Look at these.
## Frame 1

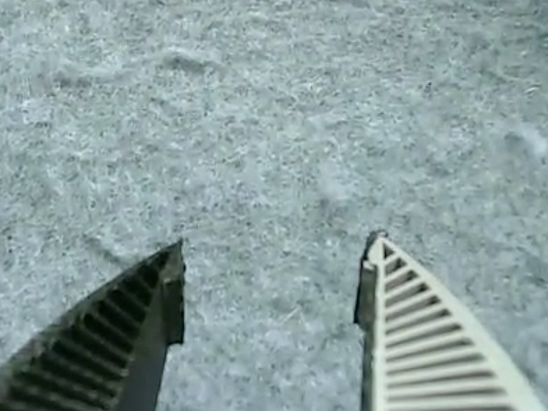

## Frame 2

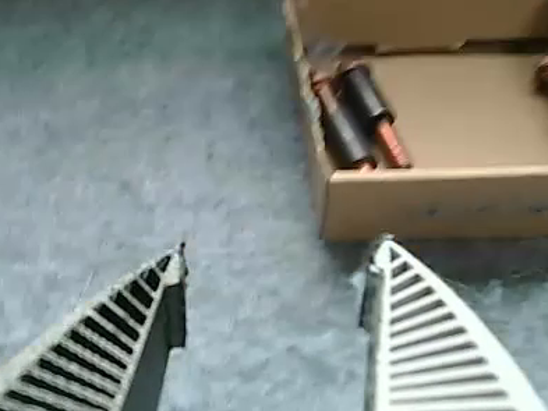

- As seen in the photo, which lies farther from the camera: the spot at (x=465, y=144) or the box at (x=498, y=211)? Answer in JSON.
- {"value": "spot at (x=465, y=144)"}
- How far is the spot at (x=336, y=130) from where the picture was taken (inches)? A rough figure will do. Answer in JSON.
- {"value_in": 12}
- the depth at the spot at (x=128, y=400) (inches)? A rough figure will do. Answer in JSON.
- {"value_in": 4}
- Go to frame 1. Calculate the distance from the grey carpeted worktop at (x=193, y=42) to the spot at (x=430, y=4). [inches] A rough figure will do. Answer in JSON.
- {"value_in": 3}
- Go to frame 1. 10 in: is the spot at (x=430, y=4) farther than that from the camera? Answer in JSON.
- {"value": false}
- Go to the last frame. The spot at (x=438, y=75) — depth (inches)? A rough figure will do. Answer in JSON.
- {"value_in": 14}
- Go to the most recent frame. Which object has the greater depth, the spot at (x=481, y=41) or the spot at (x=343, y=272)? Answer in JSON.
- {"value": "spot at (x=481, y=41)"}
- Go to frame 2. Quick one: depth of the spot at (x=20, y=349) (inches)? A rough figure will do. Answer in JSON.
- {"value_in": 10}
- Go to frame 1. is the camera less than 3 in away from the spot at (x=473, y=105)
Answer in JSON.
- {"value": false}
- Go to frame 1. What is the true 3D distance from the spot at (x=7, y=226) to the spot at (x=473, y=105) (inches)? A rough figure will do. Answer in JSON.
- {"value_in": 5}
